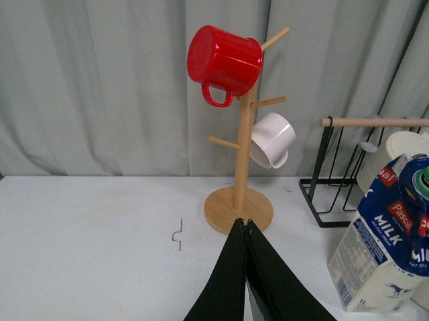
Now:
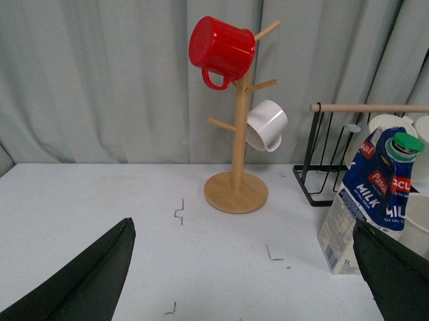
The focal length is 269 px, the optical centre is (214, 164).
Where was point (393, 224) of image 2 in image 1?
[420, 269]
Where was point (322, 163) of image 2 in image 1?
[330, 176]
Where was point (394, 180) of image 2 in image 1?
[423, 222]
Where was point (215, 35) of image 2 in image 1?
[217, 47]
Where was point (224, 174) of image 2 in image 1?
[225, 190]
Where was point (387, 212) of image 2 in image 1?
[414, 256]
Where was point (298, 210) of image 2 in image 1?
[306, 233]
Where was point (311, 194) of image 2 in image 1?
[319, 214]
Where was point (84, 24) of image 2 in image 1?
[71, 30]
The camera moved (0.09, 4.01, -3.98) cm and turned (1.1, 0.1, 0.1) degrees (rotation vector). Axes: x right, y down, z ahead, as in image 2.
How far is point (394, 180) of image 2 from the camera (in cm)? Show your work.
Match in image 1: (423, 222)
Lens distortion: small
With the camera's turn undone = (423, 222) rotated by (-1.1, -0.1, -0.1) degrees = (423, 227)
Shift in y = 227 - 180 = 47 px
Pixels from centre = 227 - 164 = 63 px
Depth = (focal length · move down - pixels from centre · move ahead) / shift = (269 · 4.01 - 63 · (-3.98)) / 47 = (1078.69 - (-250.74)) / 47 = 1329.43 / 47 = 28.3 cm
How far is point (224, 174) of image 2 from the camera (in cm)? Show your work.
Match in image 1: (225, 190)
Lens distortion: small
With the camera's turn undone = (225, 190) rotated by (-1.1, -0.1, -0.1) degrees = (225, 195)
Shift in y = 195 - 174 = 21 px
Pixels from centre = 195 - 164 = 31 px
Depth = (focal length · move down - pixels from centre · move ahead) / shift = (269 · 4.01 - 31 · (-3.98)) / 21 = (1078.69 - (-123.38)) / 21 = 1202.07 / 21 = 57.2 cm
